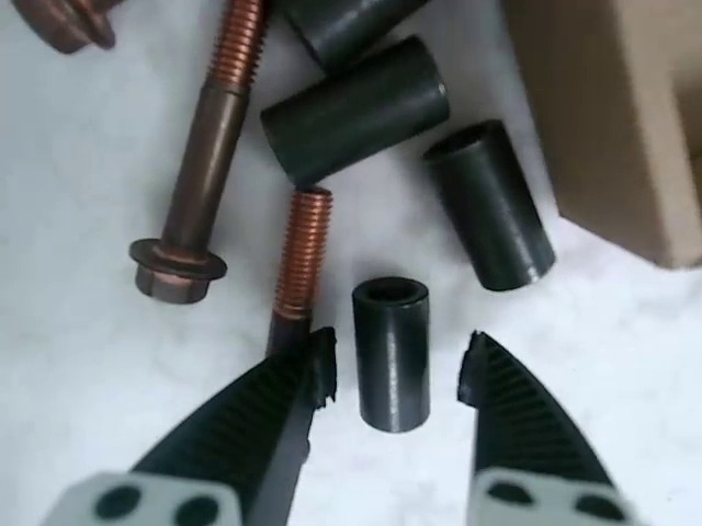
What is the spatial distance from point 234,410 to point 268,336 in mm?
31

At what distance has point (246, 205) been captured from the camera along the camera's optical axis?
113 mm

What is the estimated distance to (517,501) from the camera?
74 millimetres

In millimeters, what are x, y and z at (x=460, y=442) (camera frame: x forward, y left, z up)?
(143, -29, -52)

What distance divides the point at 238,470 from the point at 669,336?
0.117 metres

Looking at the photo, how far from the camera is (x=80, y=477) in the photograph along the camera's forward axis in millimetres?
137

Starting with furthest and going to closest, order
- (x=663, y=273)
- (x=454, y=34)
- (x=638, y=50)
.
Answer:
1. (x=663, y=273)
2. (x=454, y=34)
3. (x=638, y=50)

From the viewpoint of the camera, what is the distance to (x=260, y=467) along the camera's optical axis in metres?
0.085

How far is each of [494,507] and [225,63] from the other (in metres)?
0.088

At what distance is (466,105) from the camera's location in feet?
0.358

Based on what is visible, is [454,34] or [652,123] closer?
[652,123]

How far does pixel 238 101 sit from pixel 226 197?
0.079 feet

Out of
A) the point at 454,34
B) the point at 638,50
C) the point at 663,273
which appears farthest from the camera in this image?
the point at 663,273

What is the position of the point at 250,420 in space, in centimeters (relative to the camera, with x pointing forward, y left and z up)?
(9.5, 2.1, -3.0)

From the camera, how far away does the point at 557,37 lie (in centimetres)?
8.8

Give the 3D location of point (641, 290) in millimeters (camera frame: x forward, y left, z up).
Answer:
(129, -73, -7)

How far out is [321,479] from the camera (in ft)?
0.474

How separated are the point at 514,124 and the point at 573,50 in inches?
1.07

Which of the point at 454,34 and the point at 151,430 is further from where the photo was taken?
the point at 151,430

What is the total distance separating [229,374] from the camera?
129 millimetres

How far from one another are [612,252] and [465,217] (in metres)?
0.044

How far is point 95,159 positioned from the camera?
4.21 inches
